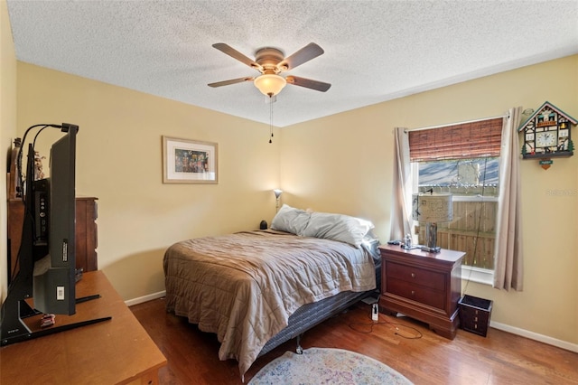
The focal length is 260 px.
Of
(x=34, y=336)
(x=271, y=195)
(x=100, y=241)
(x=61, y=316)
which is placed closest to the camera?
(x=34, y=336)

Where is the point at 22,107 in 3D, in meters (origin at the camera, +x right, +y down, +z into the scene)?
(-2.35, -0.74, 2.31)

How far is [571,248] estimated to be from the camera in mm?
2156

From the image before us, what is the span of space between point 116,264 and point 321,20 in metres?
3.03

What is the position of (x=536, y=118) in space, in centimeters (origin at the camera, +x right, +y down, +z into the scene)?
(212, -63, 224)

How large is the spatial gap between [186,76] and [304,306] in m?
2.42

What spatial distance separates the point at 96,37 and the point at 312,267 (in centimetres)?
246

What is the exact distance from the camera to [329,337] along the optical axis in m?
2.35

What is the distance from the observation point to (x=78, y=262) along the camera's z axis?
5.94 ft

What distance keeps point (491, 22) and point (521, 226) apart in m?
1.71

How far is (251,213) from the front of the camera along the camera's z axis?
4.13m

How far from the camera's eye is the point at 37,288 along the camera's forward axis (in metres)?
0.95

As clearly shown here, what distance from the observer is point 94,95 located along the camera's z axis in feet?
8.79

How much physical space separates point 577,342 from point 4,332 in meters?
3.64

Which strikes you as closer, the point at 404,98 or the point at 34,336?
the point at 34,336

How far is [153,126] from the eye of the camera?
309 centimetres

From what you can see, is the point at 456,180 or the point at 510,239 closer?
the point at 510,239

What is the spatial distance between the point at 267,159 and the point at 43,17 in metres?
3.01

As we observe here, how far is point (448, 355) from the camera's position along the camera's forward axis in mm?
2078

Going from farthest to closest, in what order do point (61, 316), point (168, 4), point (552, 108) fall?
point (552, 108)
point (168, 4)
point (61, 316)

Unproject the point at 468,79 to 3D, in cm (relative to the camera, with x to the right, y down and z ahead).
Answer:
(180, -113, 262)

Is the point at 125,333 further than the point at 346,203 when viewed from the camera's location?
No

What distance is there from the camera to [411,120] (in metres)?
3.04
